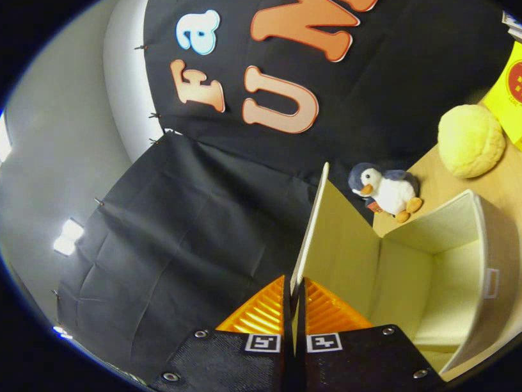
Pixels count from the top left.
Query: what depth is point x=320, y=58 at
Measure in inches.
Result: 18.1 in
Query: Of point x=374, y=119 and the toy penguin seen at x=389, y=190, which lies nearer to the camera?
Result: the toy penguin seen at x=389, y=190
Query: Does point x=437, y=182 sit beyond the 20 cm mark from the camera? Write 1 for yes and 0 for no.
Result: 1
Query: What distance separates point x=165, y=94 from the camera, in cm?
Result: 94.5 cm
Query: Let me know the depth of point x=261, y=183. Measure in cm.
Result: 103.0 cm
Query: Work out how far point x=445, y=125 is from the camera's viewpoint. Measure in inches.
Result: 10.9 in
